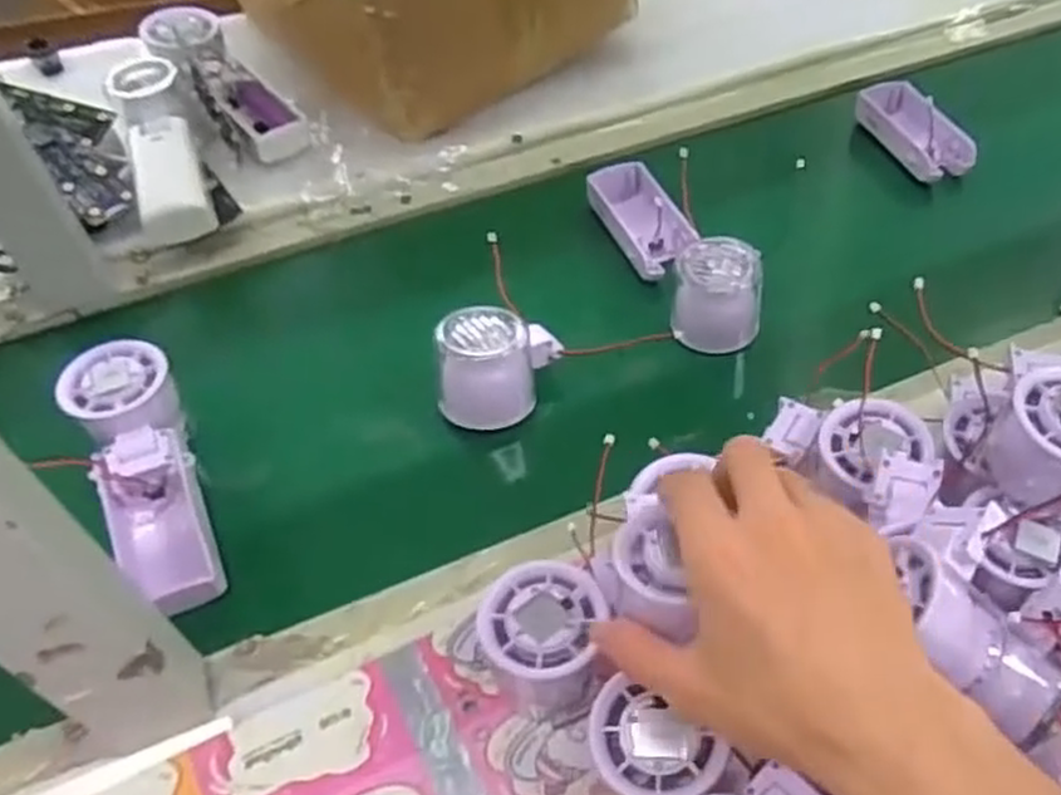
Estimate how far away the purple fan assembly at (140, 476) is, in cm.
51.7
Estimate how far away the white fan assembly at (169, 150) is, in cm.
67.6
